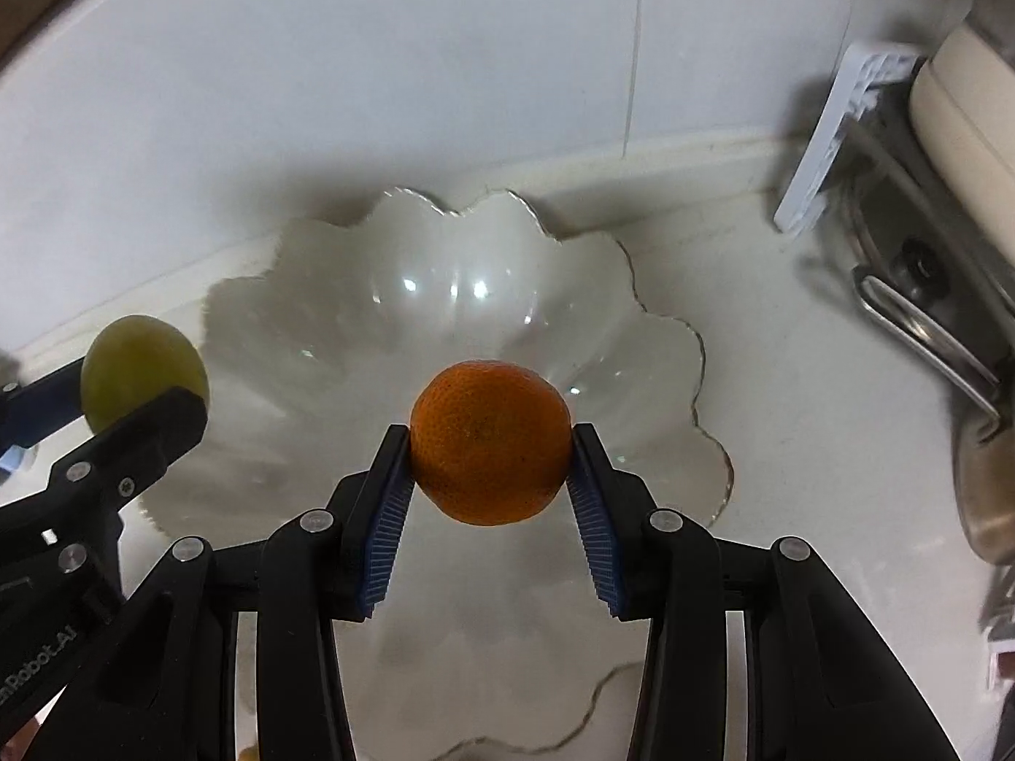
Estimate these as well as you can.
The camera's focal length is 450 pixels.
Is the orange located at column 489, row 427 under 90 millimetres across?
yes
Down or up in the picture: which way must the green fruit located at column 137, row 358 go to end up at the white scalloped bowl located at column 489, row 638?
down
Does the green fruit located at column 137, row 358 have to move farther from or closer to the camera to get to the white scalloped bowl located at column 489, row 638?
farther
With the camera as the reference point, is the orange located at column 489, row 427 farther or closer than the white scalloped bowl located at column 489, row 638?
closer
